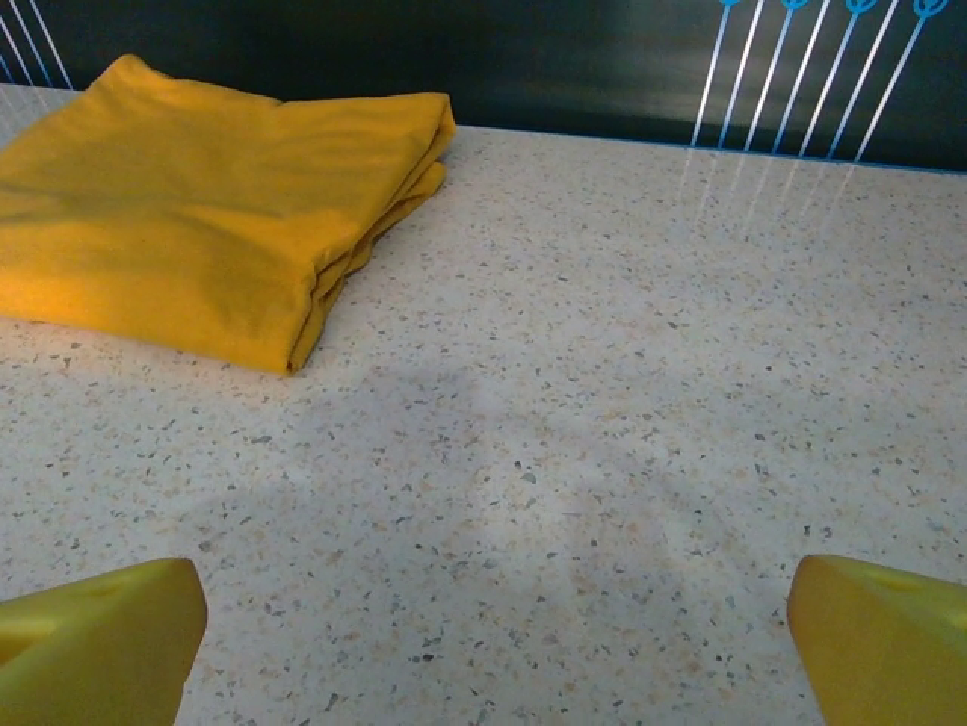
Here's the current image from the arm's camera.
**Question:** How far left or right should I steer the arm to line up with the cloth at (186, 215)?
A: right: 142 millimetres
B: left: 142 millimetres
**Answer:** B

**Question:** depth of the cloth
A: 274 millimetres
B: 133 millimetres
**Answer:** A

